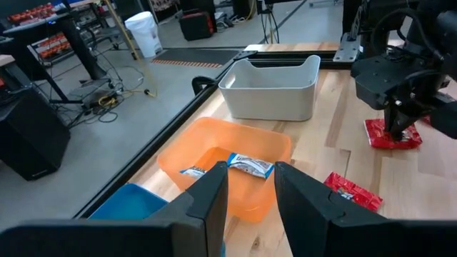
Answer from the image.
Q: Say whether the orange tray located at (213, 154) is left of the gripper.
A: yes
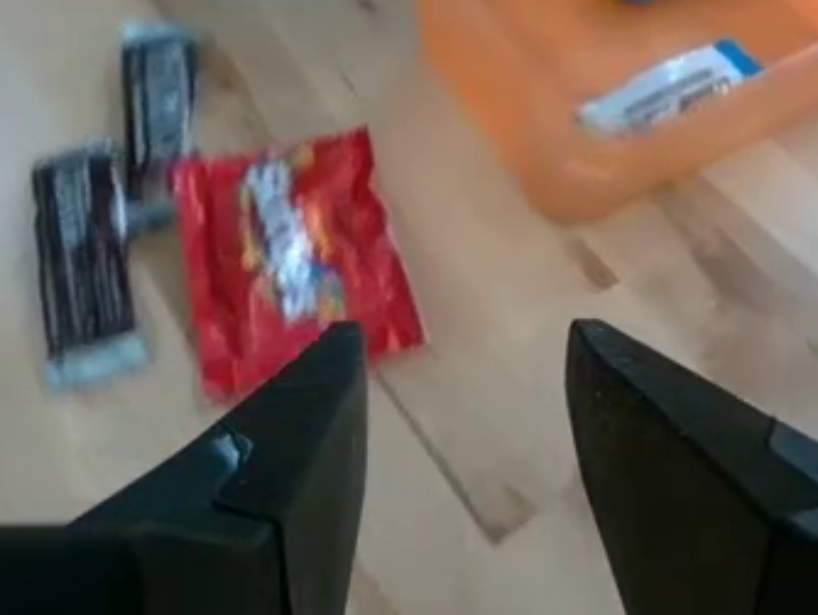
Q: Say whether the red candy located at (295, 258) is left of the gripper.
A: yes
